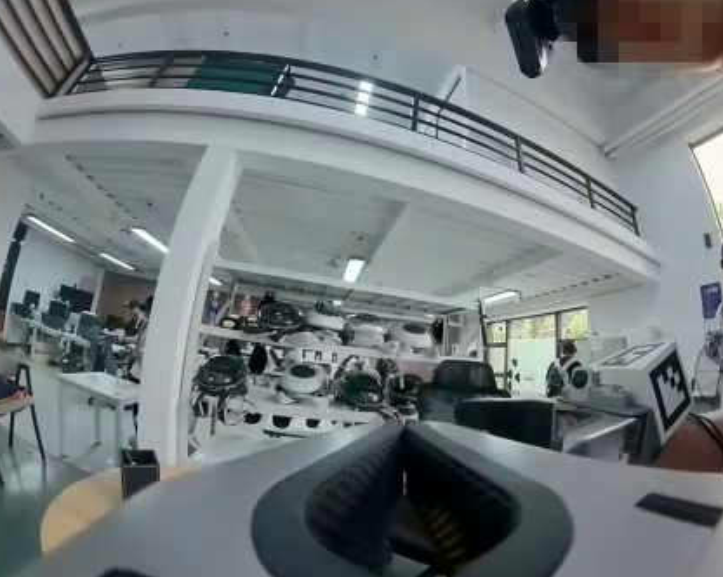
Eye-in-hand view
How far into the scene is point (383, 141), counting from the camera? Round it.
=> Looks like 1.78 meters.
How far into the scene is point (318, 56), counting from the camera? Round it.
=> Looks like 3.80 meters.
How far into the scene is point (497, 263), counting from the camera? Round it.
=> Looks like 3.48 meters.
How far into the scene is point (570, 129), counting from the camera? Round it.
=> Looks like 3.04 meters.
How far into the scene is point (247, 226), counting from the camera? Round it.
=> Looks like 3.44 meters.
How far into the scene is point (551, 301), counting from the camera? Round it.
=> Looks like 4.44 meters.
